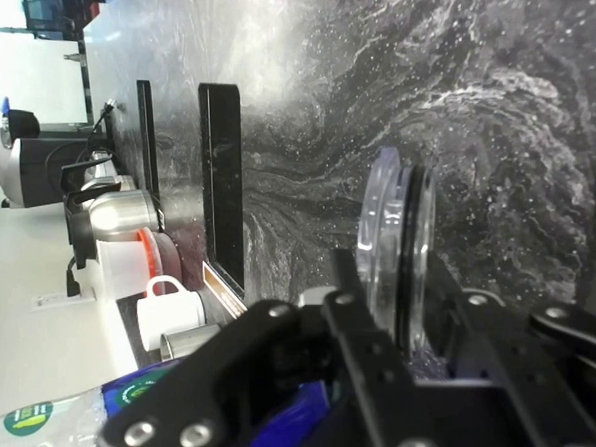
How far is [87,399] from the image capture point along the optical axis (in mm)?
288

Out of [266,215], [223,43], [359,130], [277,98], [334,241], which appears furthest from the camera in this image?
[223,43]

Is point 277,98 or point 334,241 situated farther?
point 277,98

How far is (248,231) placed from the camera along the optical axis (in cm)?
49.7

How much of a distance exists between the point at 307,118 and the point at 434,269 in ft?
0.724

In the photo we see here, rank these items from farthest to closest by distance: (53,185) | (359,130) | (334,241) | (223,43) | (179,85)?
(53,185), (179,85), (223,43), (334,241), (359,130)

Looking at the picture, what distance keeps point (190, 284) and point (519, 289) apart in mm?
653

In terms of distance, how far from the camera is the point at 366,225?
167 mm

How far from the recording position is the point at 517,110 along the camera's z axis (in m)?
0.188

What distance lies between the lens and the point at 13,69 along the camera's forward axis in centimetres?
426.0

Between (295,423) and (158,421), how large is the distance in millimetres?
241

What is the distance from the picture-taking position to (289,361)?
0.119m

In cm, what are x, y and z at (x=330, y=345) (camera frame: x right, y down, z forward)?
(0.9, 3.2, 11.8)

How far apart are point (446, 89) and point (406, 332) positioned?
0.408ft

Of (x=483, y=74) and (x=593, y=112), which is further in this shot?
(x=483, y=74)

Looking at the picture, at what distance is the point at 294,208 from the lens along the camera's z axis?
38.7cm

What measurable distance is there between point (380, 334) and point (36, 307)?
973 millimetres

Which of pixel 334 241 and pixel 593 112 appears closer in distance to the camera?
pixel 593 112

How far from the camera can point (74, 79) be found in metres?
4.496

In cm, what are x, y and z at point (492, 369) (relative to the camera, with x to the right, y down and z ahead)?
(4.0, 3.0, 9.3)

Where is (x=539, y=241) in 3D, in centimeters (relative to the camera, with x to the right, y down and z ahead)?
(10.0, 0.8, 18.7)

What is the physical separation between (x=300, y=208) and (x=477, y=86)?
197 mm

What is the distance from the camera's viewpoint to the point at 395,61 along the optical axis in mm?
251
